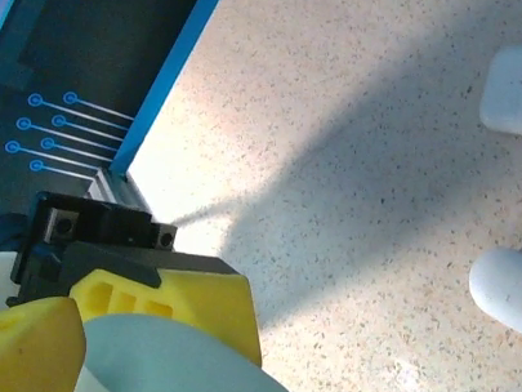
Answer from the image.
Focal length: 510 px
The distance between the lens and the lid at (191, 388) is 10cm.
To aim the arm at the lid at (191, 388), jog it 2cm to the left and 2cm down.
